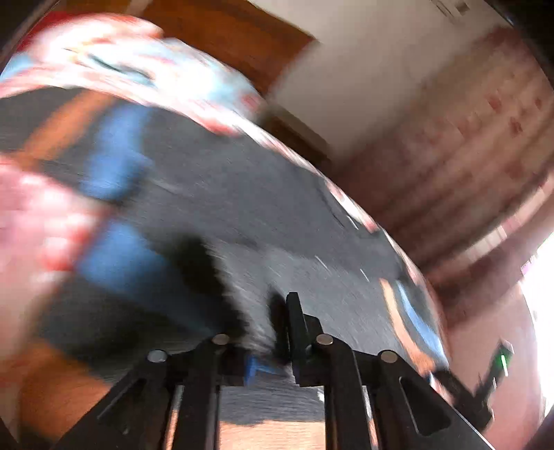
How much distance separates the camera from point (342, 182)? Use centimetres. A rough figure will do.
134 cm
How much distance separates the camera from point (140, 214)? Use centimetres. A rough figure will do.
11 cm
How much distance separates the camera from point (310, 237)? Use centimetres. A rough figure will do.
21 cm
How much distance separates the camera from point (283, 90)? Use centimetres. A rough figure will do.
132 cm
